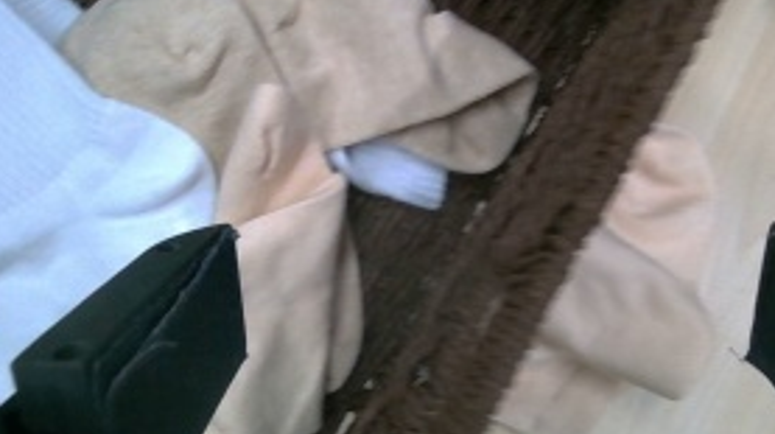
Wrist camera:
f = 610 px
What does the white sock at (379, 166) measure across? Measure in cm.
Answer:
That'd be about 1.9 centimetres.
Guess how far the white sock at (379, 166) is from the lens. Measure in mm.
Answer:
The depth is 235 millimetres.
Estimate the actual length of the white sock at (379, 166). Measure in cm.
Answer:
It's about 4.6 centimetres long.
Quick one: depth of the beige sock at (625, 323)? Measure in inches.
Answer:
It's about 9.0 inches away.
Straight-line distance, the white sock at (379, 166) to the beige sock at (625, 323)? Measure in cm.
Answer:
Roughly 11.1 centimetres in a straight line.
